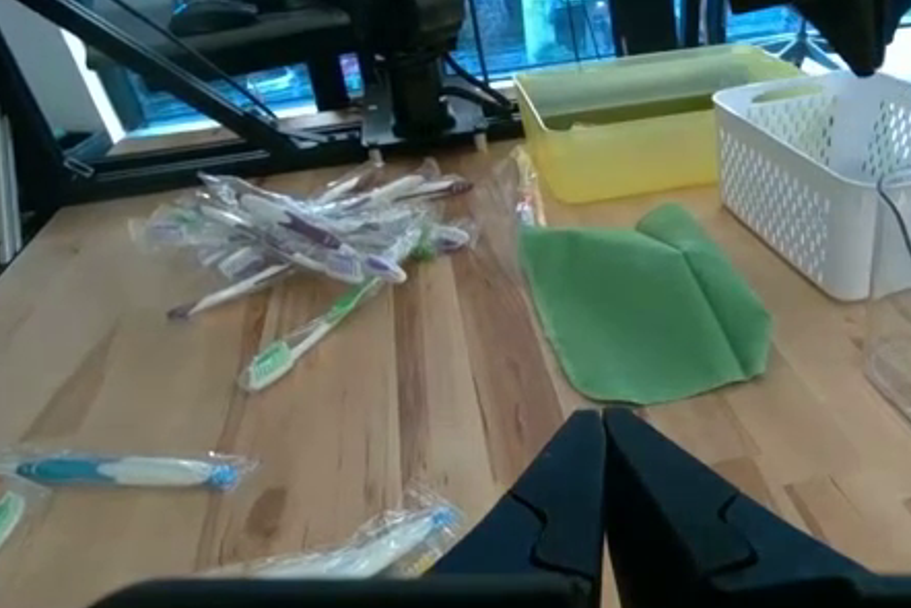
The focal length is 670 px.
* **the green cloth width:** 13 centimeters
